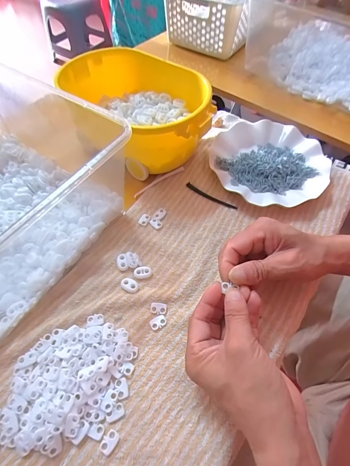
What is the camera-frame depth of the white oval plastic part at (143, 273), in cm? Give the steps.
Edges: (133, 272), (152, 272)
Physical size parallel to the image plane ≈ 2.3 cm
Size in pixels = 152 − 133 = 19 px
Focal length ≈ 260 px
Depth = focal length × physical size ÷ size in pixels = 260 × 2.3 ÷ 19 = 31.5 cm
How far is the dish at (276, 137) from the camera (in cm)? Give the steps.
Edges: (209, 163), (331, 163)
Physical size parallel to the image plane ≈ 19.8 cm
Size in pixels = 331 − 209 = 122 px
Depth = focal length × physical size ÷ size in pixels = 260 × 19.8 ÷ 122 = 42.2 cm
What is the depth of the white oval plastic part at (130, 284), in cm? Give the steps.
Edges: (120, 285), (138, 285)
Physical size parallel to the image plane ≈ 2.3 cm
Size in pixels = 138 − 120 = 18 px
Depth = focal length × physical size ÷ size in pixels = 260 × 2.3 ÷ 18 = 33.2 cm
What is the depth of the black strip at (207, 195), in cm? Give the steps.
Edges: (186, 184), (236, 210)
Physical size parallel to the image plane ≈ 8.6 cm
Size in pixels = √((236 − 186)² + (210 − 184)²) = 56 px
Depth = focal length × physical size ÷ size in pixels = 260 × 8.6 ÷ 56 = 39.9 cm
